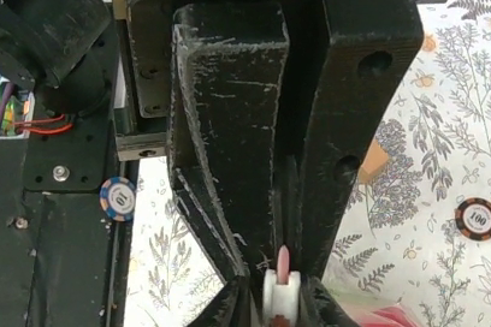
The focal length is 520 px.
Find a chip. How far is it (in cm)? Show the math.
Pixel: (479, 221)
Edges: (477, 198), (477, 239)
Size in pixels = 239 - 198 = 41 px
True size ≈ 3.7 cm
Depth = focal length × true size / size in pixels = 520 × 3.7 / 41 = 46.9 cm
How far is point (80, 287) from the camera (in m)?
0.433
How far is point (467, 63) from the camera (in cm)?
51.2
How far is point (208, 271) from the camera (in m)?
0.441
